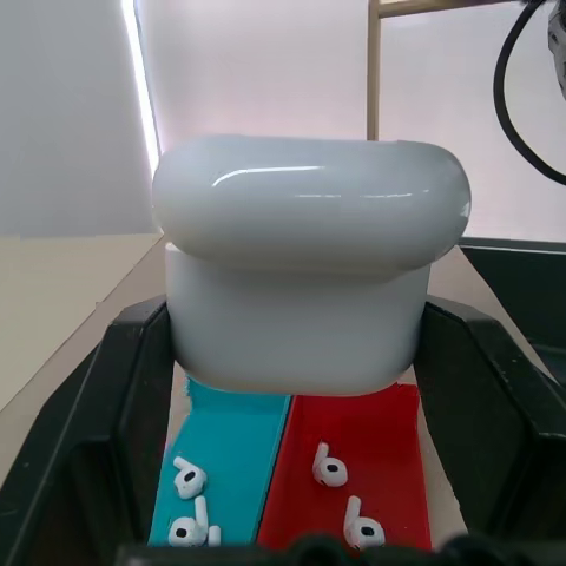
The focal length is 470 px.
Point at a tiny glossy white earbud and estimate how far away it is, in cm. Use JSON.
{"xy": [329, 471], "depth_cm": 25.2}
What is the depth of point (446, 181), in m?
0.069
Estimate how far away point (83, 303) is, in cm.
49.7
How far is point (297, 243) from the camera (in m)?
0.070
